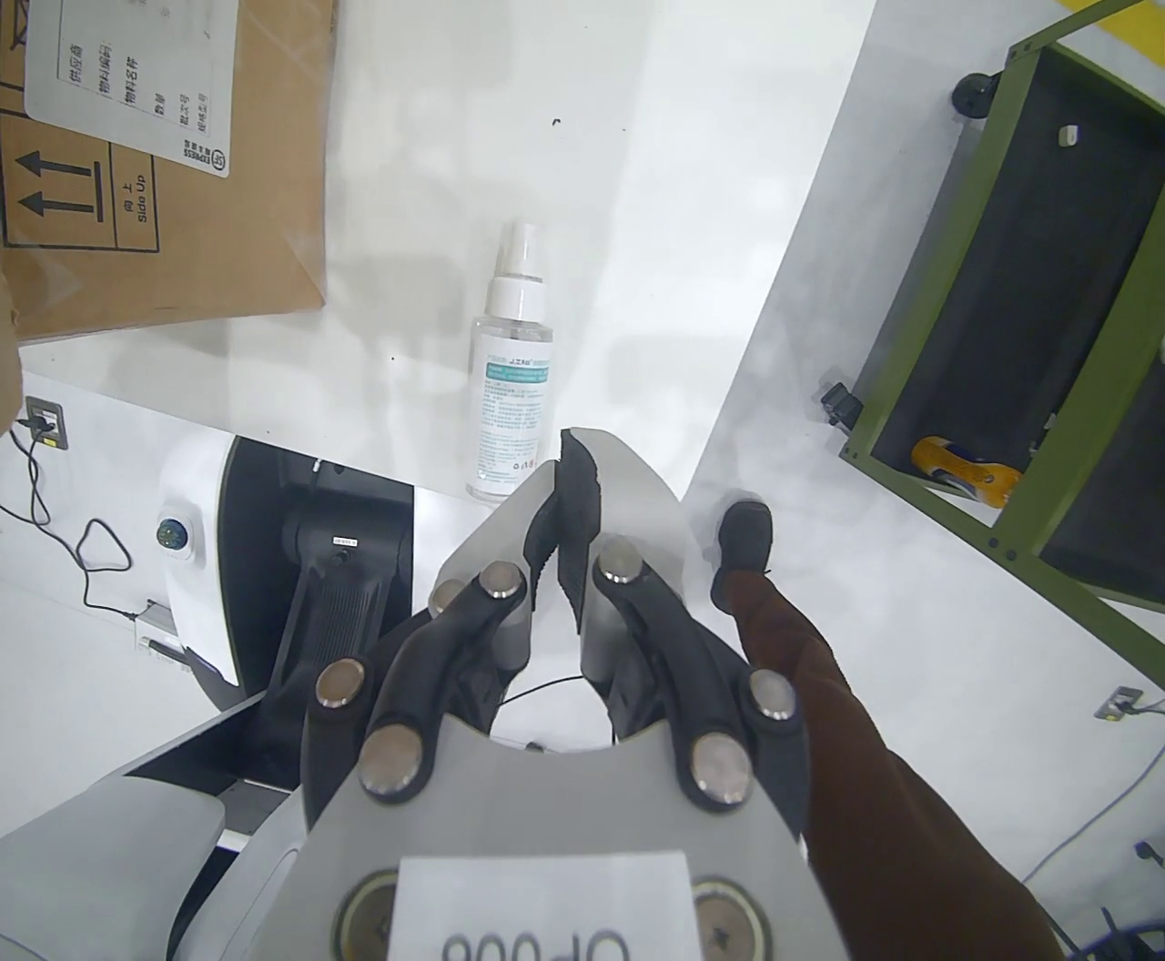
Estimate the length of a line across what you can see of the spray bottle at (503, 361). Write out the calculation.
Real span ≈ 3.9 cm
Edges: (472, 359), (549, 364)
Span in the image = √((549 − 472)² + (364 − 359)²) = 77 px
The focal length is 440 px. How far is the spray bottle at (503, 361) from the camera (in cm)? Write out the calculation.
Distance = focal length × real span / span in the image = 440 × 3.9 / 77 = 22.3 cm
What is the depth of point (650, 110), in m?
0.20
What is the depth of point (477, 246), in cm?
22.9
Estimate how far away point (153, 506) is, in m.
1.03
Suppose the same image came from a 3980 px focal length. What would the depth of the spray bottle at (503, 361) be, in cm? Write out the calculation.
Distance = focal length × real span / span in the image = 3980 × 3.9 / 77 = 201.6 cm
